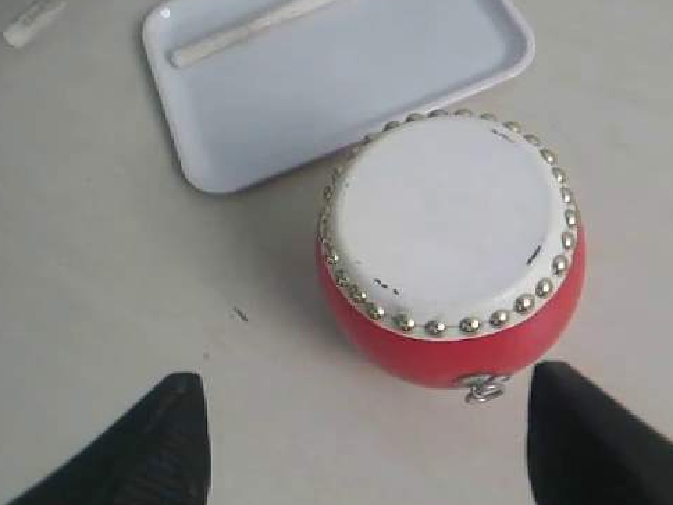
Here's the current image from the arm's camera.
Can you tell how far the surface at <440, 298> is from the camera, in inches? ~11.7 inches
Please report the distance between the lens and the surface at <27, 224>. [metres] ~0.496 metres
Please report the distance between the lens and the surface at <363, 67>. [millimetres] ~499 millimetres
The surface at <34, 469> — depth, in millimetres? ~417 millimetres
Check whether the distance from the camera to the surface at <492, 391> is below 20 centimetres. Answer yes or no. No
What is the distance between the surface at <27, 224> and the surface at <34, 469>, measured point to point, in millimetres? ~172 millimetres
